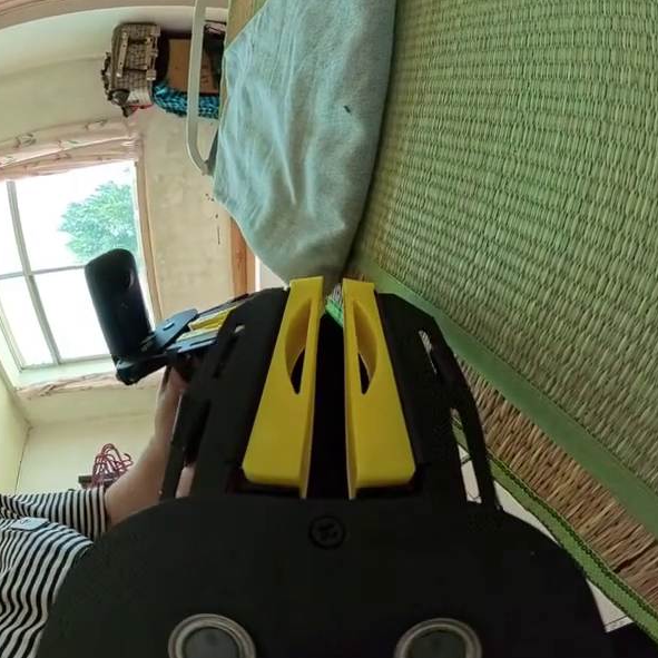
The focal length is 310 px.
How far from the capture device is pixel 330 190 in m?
0.206

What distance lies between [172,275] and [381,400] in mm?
3262

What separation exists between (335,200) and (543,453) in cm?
19.5

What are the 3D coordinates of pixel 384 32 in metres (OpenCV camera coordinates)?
(0.036, -0.182, 0.136)

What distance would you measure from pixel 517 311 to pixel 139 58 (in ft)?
7.393

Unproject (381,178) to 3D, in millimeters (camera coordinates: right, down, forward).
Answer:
(35, -99, 190)

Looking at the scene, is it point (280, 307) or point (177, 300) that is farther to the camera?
point (177, 300)

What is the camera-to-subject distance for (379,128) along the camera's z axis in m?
0.173

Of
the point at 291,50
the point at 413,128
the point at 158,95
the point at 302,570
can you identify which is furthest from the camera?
the point at 158,95

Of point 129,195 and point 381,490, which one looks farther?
point 129,195

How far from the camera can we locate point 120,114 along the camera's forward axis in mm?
1833

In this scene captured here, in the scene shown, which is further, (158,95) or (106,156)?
(106,156)

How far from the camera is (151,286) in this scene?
2.845 m

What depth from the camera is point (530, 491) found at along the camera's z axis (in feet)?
0.423

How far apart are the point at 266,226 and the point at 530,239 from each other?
0.780ft

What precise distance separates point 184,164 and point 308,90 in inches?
108.40

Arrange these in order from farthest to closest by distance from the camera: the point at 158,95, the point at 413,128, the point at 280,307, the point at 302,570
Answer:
the point at 158,95
the point at 413,128
the point at 280,307
the point at 302,570

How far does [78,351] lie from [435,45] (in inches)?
167.45

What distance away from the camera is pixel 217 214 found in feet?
8.870

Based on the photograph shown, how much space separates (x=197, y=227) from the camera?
2.715m

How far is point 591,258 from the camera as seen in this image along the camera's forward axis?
9.1cm

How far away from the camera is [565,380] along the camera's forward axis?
0.108 m

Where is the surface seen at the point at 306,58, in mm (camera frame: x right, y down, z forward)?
(-18, -216, 191)
